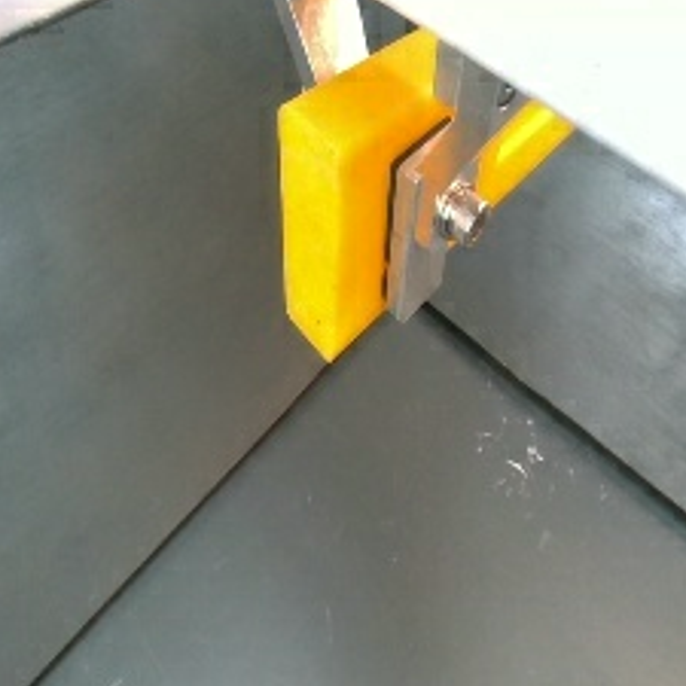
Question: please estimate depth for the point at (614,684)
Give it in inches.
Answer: 9.7 inches

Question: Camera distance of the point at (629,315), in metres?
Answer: 0.299 metres

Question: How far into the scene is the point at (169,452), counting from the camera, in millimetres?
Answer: 278 millimetres

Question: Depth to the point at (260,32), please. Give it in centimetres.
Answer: 31.0 centimetres

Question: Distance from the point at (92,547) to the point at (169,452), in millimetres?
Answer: 53 millimetres

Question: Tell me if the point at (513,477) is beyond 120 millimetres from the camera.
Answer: yes

